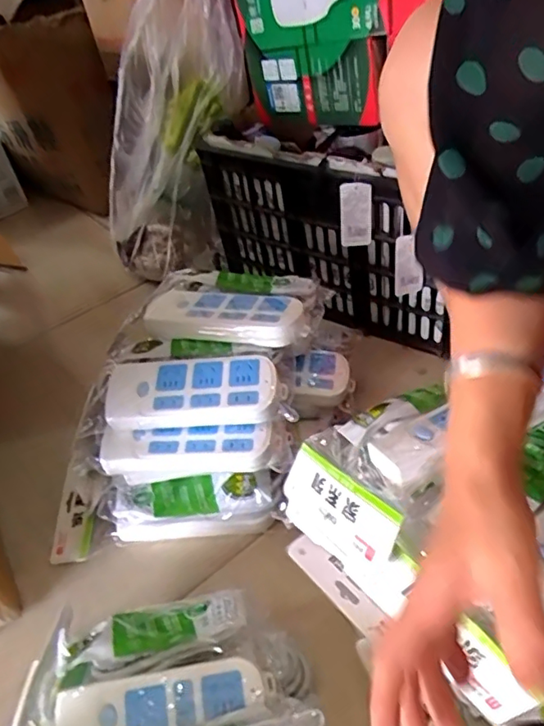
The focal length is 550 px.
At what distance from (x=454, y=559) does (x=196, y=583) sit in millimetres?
431

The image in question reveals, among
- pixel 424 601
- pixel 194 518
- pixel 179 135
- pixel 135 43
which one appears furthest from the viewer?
pixel 179 135

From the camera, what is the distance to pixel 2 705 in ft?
1.93

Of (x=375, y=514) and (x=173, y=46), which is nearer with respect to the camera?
(x=375, y=514)

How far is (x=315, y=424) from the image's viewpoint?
2.457ft

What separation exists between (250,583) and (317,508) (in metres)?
0.22

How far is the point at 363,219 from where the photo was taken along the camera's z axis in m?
0.73

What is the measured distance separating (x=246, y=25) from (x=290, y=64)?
0.239ft

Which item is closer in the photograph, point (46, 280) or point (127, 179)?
point (127, 179)

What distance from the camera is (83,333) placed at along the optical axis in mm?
1005

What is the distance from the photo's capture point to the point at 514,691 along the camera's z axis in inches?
15.75

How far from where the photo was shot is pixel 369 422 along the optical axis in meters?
0.51

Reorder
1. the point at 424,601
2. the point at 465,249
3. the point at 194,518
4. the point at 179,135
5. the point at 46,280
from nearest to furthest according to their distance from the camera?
the point at 424,601, the point at 465,249, the point at 194,518, the point at 179,135, the point at 46,280

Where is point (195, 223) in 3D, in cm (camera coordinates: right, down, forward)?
(-13.8, -25.3, 100.3)

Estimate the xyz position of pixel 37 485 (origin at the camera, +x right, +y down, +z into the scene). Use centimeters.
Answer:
(-36.1, 18.8, 85.3)

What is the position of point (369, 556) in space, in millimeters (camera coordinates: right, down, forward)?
(74, 147, 421)

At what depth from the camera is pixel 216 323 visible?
0.65 meters

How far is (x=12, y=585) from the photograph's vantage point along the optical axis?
0.61 meters

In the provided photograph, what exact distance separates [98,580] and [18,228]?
0.92 m

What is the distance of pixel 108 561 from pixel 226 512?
0.518 feet

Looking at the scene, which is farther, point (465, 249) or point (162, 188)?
point (162, 188)

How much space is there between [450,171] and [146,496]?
1.617 ft

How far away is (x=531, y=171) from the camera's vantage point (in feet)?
1.05
